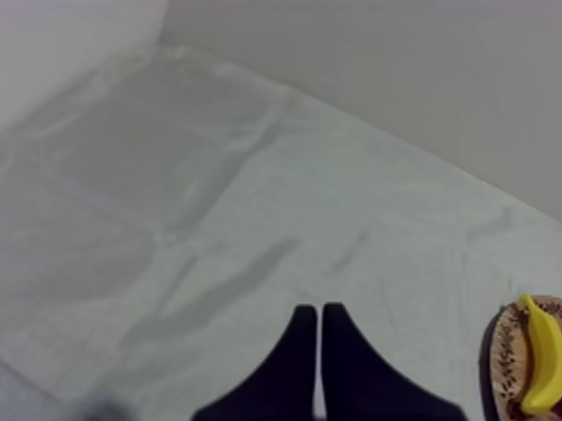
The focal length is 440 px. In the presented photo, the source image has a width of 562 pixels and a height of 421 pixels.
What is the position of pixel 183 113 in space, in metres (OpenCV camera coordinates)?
(-0.128, -0.126, 0.549)

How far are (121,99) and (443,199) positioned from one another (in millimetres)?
456

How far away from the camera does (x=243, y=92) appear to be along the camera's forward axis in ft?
2.046

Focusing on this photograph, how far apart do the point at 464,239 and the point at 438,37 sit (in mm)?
299

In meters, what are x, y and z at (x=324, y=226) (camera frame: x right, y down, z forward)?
(0.046, 0.017, 0.456)

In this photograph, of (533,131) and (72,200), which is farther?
(533,131)

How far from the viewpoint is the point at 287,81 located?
67.3 centimetres

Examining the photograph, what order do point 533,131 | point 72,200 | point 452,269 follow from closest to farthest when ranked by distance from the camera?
point 72,200 < point 452,269 < point 533,131

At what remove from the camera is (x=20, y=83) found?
1.402 ft

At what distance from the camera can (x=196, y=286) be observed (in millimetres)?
353

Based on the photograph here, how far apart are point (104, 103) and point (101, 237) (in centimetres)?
23.4

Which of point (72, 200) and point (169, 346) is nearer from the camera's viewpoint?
point (169, 346)

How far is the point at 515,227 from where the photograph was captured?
1.908 feet

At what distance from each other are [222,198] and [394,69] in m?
0.350

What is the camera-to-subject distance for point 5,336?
0.262m

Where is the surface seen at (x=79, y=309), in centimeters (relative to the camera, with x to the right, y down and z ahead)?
(-15.6, 7.6, 30.3)

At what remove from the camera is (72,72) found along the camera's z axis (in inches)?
20.20

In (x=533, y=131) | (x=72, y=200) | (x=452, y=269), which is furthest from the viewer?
(x=533, y=131)

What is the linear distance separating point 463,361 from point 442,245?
165 millimetres

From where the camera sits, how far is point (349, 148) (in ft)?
1.938

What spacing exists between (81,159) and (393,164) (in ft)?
1.341

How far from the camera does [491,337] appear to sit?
39.2 centimetres

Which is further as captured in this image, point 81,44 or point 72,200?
point 81,44
